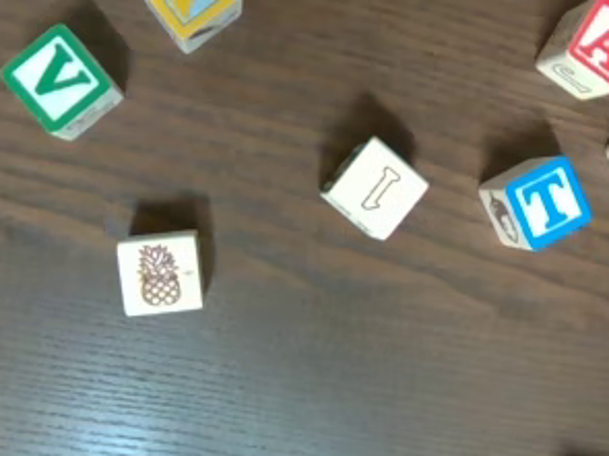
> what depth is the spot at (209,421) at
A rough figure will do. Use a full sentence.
From the lens, the spot at (209,421) is about 30 centimetres away.
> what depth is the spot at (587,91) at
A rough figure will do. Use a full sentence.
From the lens, the spot at (587,91) is about 29 centimetres away.
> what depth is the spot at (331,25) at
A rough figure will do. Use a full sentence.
From the lens, the spot at (331,25) is about 29 centimetres away.
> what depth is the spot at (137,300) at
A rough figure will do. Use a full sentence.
From the lens, the spot at (137,300) is about 26 centimetres away.
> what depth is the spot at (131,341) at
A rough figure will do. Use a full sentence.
From the lens, the spot at (131,341) is about 29 centimetres away.
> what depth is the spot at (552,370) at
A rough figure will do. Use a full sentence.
From the lens, the spot at (552,370) is about 31 centimetres away.
